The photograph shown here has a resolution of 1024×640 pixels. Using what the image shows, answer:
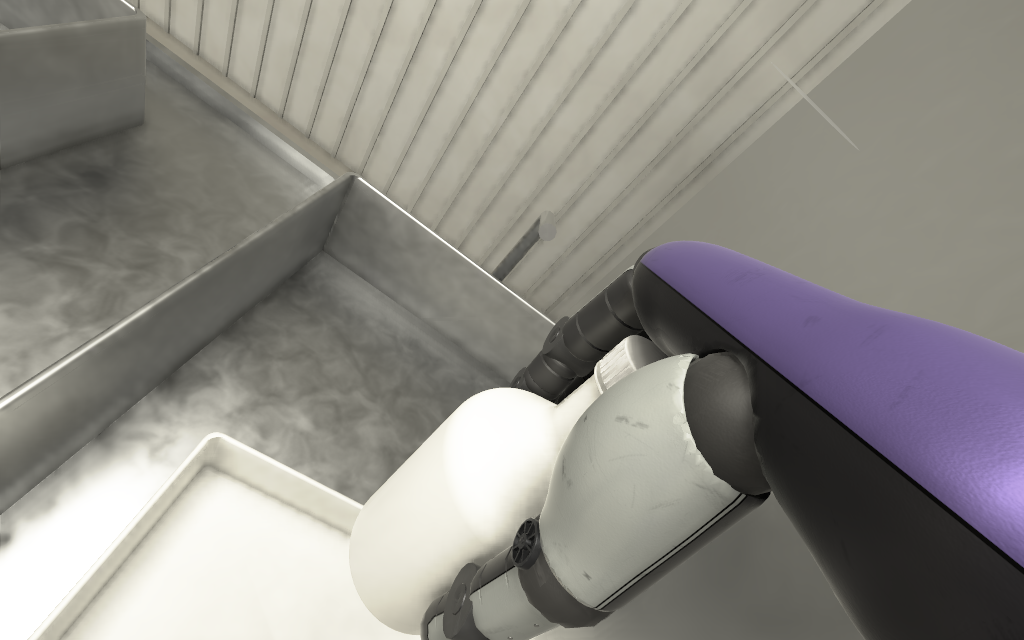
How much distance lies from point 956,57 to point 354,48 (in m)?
2.279

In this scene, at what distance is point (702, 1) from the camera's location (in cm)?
169.8

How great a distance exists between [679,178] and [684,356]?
86.93 inches

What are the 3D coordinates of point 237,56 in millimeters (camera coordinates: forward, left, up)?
(2371, 1438, 1380)

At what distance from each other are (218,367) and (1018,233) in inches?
41.49

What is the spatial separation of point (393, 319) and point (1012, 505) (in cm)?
107.1

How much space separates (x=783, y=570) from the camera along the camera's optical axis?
0.379m

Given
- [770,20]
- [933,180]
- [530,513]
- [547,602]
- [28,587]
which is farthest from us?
[770,20]

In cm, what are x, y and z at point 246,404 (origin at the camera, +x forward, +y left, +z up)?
(79.6, 46.7, -14.8)

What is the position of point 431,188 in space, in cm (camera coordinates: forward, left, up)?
(251.9, 44.8, 73.2)

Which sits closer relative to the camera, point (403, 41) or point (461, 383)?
point (461, 383)

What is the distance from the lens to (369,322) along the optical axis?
103.3 centimetres

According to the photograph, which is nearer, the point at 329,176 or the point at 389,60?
the point at 329,176

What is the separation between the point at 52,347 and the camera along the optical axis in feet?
2.264

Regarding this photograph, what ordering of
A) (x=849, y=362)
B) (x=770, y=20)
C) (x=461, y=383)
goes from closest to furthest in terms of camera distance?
1. (x=849, y=362)
2. (x=461, y=383)
3. (x=770, y=20)

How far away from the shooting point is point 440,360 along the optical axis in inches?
42.72

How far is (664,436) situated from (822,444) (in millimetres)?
38

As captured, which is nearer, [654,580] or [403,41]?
[654,580]

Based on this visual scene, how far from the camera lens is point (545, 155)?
7.294ft

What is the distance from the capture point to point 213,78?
2.395 metres

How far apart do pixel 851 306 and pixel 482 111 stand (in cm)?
231.3

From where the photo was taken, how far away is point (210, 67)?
2427mm

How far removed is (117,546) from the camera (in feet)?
1.698
